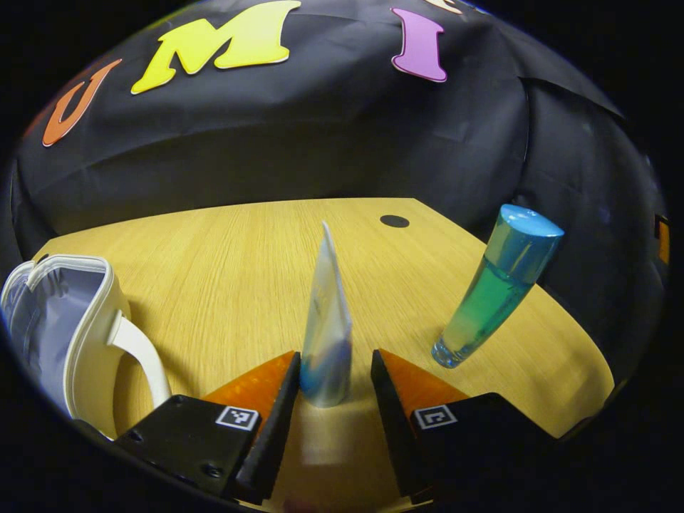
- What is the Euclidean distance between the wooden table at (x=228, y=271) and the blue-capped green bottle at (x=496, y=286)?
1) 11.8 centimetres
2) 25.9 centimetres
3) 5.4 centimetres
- 2
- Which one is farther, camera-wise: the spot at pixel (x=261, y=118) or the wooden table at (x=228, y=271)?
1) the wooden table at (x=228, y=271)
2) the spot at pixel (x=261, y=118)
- 2
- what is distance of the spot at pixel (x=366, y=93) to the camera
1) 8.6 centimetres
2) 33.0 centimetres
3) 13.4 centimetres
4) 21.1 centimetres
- 2
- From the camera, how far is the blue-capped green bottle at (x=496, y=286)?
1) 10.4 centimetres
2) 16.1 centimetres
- 1
